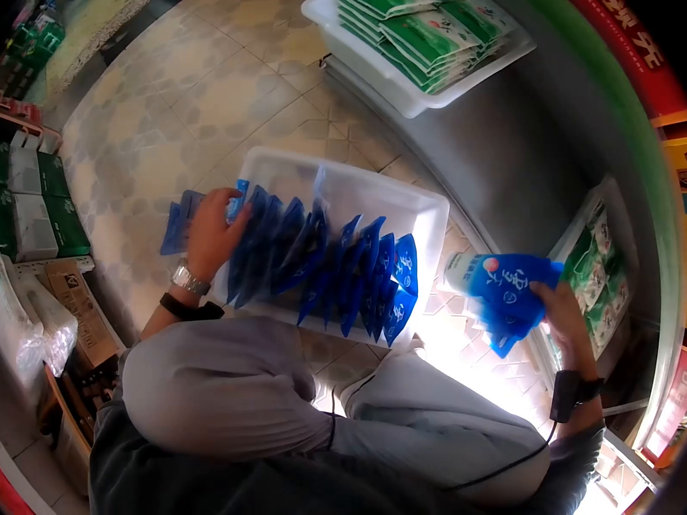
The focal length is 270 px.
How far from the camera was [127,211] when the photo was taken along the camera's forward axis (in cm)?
59.7

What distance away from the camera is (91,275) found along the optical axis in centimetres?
58.4

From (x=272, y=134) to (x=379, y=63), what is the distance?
1.226 ft

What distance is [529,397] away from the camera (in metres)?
0.682

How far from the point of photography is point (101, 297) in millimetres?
601

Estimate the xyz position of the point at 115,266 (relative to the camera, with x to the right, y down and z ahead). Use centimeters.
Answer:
(-70.9, 2.1, 60.3)

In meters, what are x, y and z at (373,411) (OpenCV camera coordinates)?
(0.071, 0.333, 0.507)

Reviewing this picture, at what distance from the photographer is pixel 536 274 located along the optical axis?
1.090 ft

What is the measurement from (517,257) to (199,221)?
503 millimetres

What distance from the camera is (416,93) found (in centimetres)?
33.7

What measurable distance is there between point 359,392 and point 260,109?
0.772m

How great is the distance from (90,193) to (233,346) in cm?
85.1

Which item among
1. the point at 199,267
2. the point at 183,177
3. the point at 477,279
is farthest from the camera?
the point at 183,177

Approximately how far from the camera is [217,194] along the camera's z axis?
1.173ft

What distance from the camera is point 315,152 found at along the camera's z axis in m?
0.624

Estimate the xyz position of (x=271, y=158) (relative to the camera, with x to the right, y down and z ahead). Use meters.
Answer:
(-0.146, -0.207, 0.508)

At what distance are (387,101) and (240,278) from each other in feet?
1.488

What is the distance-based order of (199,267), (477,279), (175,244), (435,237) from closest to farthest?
(199,267)
(477,279)
(175,244)
(435,237)

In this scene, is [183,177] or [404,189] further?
[183,177]

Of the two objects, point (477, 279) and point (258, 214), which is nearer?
point (477, 279)

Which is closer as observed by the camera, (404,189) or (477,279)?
(477,279)

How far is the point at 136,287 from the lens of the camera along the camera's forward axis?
0.610 meters

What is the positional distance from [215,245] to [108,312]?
683 mm
